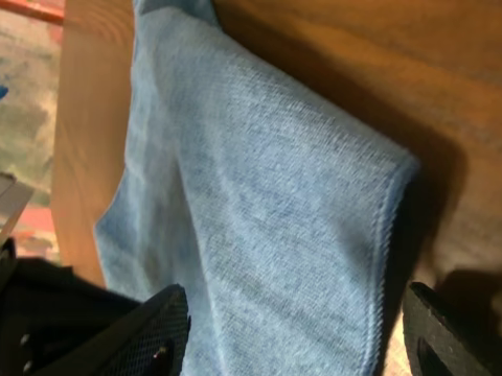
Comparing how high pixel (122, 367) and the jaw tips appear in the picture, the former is lower.
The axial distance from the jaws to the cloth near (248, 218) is 2.1 inches.
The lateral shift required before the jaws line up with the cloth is 0.7 inches to the left.
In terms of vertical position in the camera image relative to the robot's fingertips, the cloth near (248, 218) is further up.
